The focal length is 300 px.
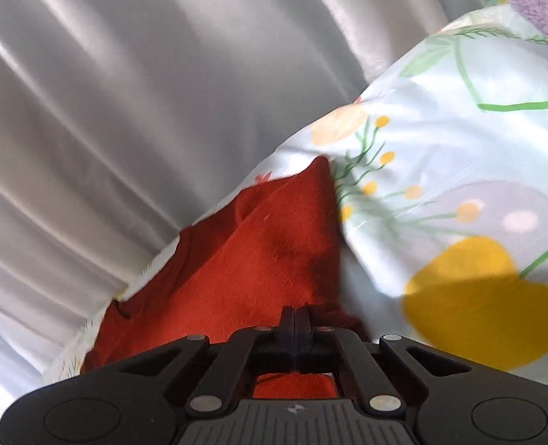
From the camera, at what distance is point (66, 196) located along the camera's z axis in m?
0.359

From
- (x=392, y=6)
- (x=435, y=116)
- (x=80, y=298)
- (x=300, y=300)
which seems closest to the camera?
(x=300, y=300)

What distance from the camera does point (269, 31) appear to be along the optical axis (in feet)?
0.960

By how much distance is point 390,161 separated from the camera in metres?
0.199

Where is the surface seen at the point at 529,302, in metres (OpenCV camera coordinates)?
(0.102, 0.030, 0.087)

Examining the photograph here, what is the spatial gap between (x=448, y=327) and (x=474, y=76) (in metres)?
0.178

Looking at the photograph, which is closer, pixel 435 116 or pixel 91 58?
pixel 435 116

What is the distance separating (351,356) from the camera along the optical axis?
0.074 metres

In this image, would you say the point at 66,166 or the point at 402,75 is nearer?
the point at 402,75

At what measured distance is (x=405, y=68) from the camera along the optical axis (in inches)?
9.06

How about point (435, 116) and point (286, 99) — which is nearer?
point (435, 116)

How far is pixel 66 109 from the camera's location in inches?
11.79

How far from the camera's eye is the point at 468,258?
0.120 meters

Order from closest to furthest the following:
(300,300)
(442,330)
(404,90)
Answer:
(442,330) < (300,300) < (404,90)

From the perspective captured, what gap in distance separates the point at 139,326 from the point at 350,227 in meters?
0.254

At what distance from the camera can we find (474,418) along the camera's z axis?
0.135 feet

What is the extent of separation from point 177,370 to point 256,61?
0.333 m

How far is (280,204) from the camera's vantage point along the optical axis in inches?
8.84

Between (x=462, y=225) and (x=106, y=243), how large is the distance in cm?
44.0

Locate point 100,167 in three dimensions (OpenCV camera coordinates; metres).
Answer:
(-0.239, -0.078, 0.364)

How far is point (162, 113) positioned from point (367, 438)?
0.373m

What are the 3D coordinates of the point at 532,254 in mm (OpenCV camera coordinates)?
(112, 11, 96)

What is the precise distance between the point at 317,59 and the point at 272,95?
7.0cm
